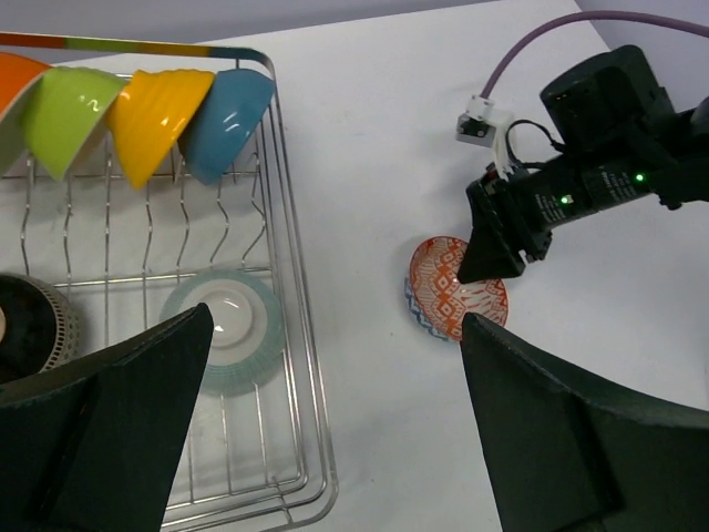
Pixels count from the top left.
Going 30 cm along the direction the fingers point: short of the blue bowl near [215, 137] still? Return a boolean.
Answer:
False
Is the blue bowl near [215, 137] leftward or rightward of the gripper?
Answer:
Left, as far as I can tell.
